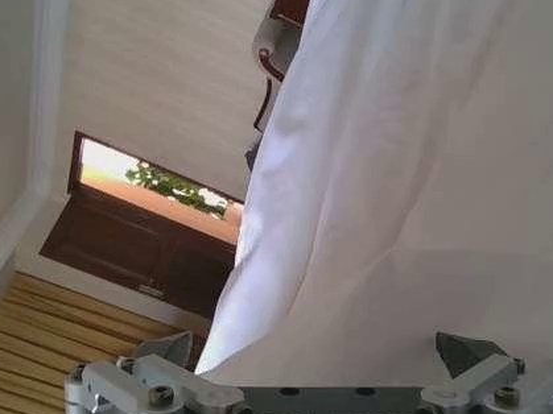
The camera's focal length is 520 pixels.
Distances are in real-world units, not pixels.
Going straight from point column 419, row 74 to point column 217, row 190 covers 4.56 metres.
Point column 48, row 227 sits 5.16 metres from the camera.
In the comparison between point column 4, row 393 and point column 276, row 270, the closer to the camera is point column 276, row 270.
In camera coordinates, point column 419, row 74 has a depth of 0.45 metres.
Along the camera's viewing axis, point column 217, row 190 is 4.95 metres out.
